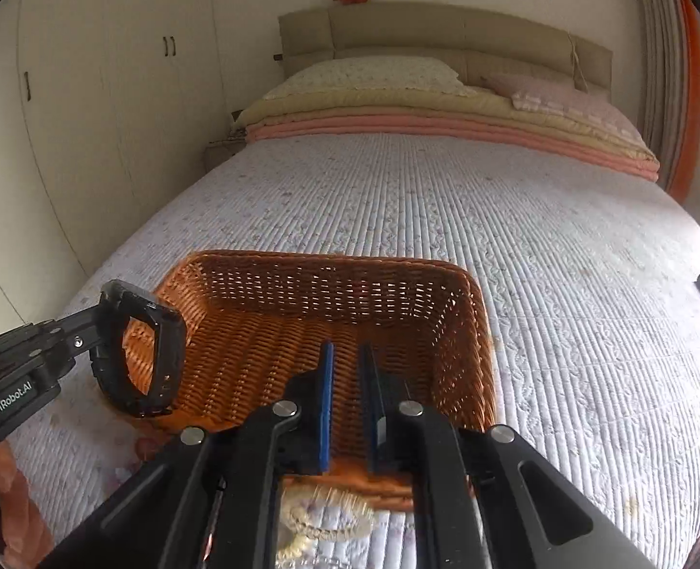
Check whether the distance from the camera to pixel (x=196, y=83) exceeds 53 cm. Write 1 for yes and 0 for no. 1
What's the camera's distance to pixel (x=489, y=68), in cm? About 104 cm.
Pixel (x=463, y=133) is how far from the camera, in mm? Roughly 833 mm.
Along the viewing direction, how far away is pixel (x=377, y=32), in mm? Looks like 1067 mm.
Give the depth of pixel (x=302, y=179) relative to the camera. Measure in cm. Roughly 58 cm.
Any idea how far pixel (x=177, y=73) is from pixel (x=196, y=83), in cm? About 17 cm, straight-line.
